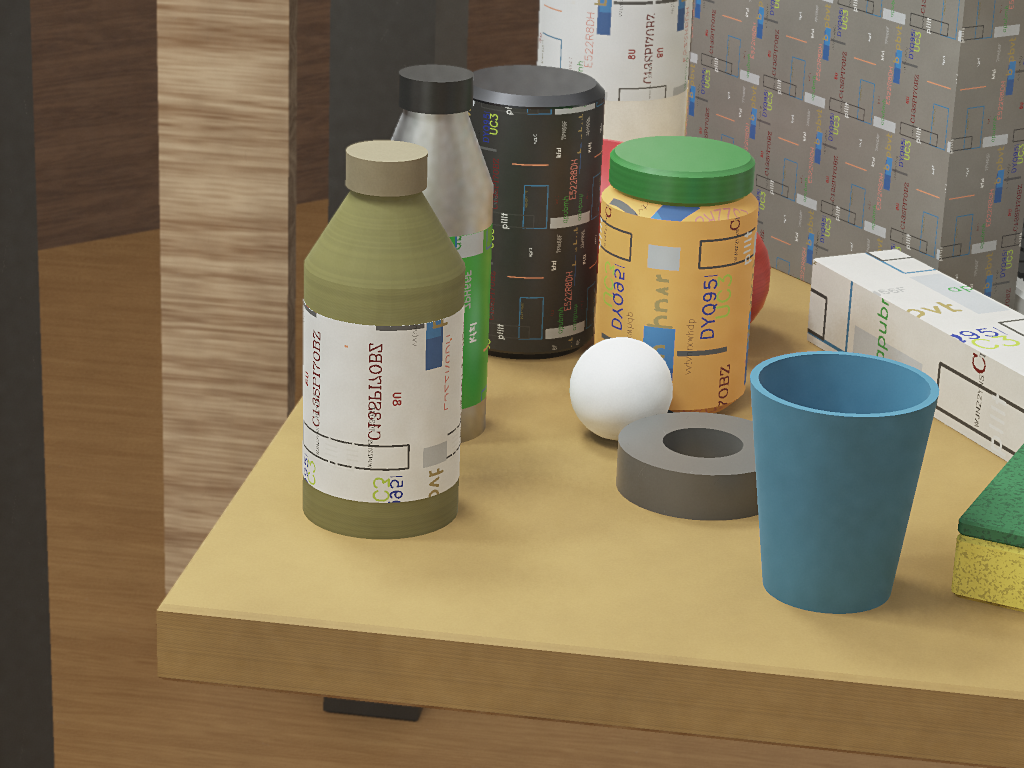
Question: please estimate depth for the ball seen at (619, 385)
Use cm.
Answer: Approximately 102cm.

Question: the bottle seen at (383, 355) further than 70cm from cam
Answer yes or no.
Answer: Yes.

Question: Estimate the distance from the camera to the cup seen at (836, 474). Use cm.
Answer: Approximately 87cm.

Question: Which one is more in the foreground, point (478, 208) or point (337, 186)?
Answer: Point (478, 208).

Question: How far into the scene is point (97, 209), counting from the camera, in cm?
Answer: Approximately 431cm.

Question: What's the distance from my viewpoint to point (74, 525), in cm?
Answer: Approximately 319cm.

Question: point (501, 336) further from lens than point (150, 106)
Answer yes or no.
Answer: No.

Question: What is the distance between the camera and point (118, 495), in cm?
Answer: Approximately 329cm.

